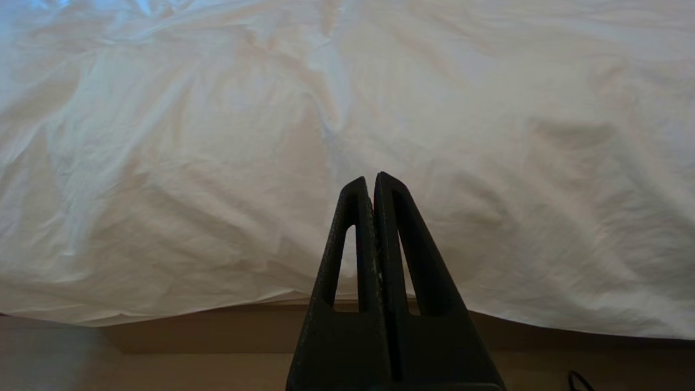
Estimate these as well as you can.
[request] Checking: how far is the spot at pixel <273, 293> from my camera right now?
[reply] Approximately 50.6 cm.
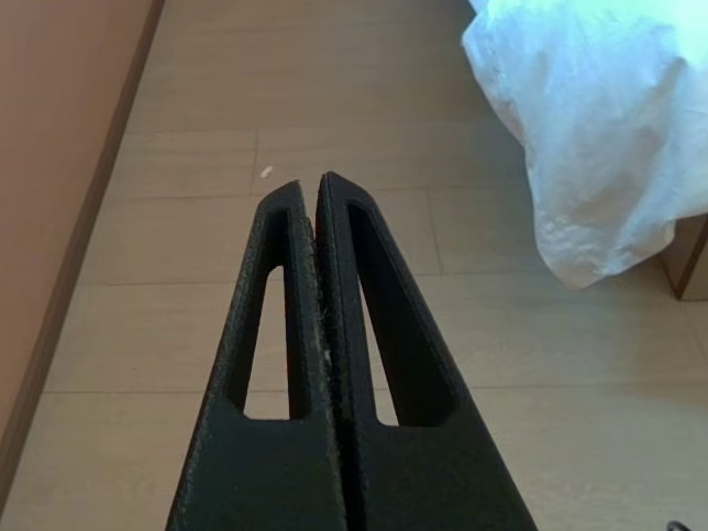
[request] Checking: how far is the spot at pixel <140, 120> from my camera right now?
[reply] Approximately 136.9 cm.
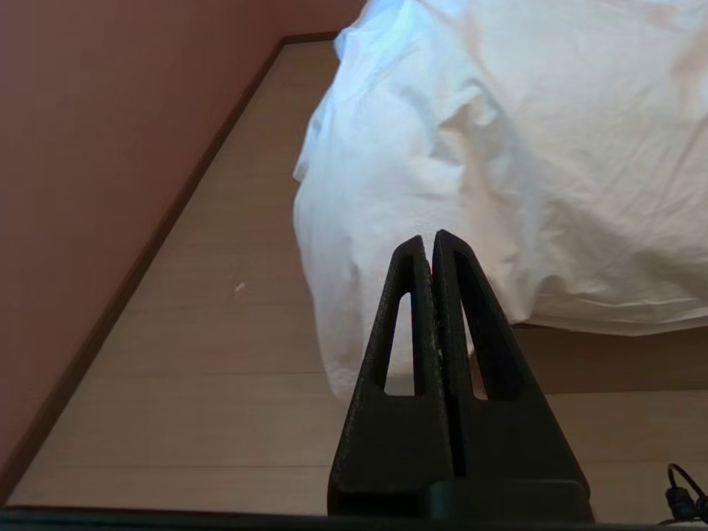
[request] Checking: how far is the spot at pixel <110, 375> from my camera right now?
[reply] Approximately 106.6 cm.
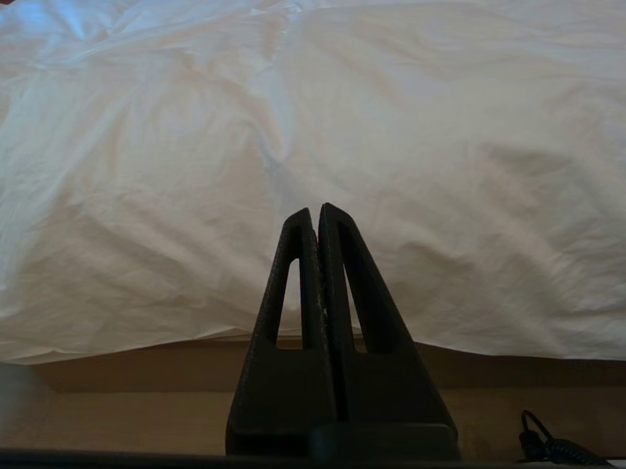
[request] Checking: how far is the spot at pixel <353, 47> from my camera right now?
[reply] Approximately 51.0 cm.
